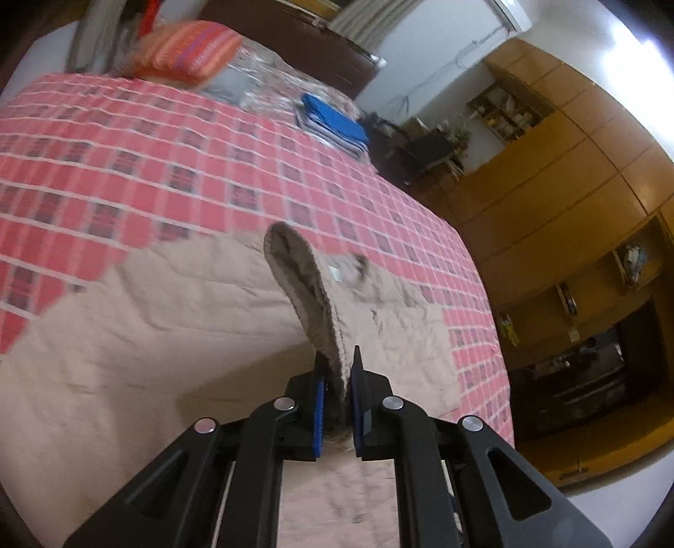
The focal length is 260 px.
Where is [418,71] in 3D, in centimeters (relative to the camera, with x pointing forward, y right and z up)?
(193.8, 86.8, 227.4)

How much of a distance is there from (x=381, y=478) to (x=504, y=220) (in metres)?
1.903

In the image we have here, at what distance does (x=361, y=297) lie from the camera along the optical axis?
406 millimetres

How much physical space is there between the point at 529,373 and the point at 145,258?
313.1 cm

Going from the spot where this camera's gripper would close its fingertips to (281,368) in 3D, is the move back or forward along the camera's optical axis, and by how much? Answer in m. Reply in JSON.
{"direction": "forward", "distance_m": 0.141}

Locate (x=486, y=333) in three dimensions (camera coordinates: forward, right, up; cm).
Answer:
(69.2, 45.8, -14.5)

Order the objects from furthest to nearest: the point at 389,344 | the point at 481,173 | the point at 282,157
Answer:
1. the point at 481,173
2. the point at 282,157
3. the point at 389,344

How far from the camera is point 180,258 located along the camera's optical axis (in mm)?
252

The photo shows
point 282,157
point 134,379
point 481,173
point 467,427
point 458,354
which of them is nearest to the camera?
point 467,427

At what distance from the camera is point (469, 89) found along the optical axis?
2.082 metres

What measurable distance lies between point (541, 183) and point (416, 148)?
124.9 cm

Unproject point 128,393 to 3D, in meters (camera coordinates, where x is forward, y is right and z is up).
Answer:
(0.153, -0.178, -0.092)

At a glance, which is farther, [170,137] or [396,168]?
[396,168]

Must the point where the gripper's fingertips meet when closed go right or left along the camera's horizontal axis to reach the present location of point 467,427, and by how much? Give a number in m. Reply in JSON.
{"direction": "right", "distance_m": 0.038}

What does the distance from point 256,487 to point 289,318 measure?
0.885ft

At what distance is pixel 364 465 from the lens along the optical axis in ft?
0.888

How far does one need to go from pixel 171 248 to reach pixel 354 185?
0.439 m

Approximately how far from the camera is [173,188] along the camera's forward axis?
28.8 cm

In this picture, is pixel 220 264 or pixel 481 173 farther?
pixel 481 173

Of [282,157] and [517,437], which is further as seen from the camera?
[517,437]

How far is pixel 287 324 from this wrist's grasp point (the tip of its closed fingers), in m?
0.184

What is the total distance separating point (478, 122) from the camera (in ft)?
7.396

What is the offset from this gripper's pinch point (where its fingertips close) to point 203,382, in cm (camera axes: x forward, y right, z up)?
(8.1, -12.7, -5.7)

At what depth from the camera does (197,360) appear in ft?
0.717

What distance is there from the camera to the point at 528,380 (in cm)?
210.0

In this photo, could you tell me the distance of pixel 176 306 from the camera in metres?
0.228

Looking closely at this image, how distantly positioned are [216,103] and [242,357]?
21.20 inches
